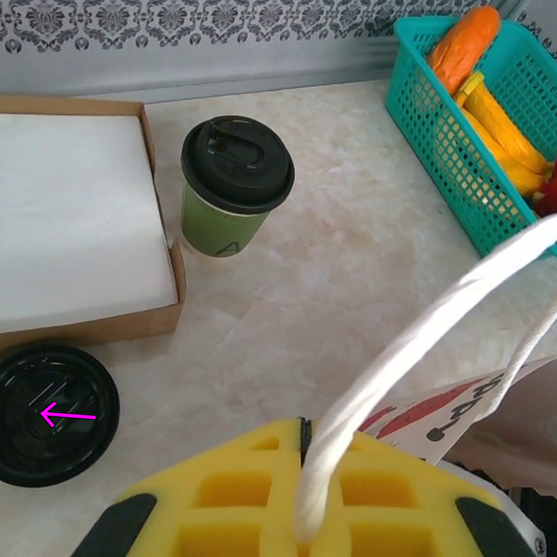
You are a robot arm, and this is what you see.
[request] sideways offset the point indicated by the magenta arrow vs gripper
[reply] Left by 178 mm
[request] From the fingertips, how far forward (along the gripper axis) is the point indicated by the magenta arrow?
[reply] 173 mm
